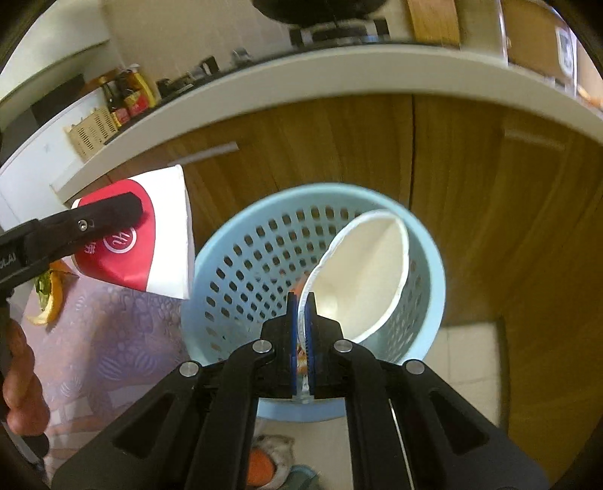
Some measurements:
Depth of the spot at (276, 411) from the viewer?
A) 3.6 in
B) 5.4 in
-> B) 5.4 in
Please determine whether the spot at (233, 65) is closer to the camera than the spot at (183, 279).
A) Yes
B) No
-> B) No
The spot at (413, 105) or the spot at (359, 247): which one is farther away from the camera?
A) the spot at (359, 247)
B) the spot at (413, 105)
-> B) the spot at (413, 105)
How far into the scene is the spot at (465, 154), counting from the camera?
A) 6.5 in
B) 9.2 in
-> B) 9.2 in
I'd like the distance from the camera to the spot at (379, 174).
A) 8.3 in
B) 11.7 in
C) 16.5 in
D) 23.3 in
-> B) 11.7 in
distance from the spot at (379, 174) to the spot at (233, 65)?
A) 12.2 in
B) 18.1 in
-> A) 12.2 in
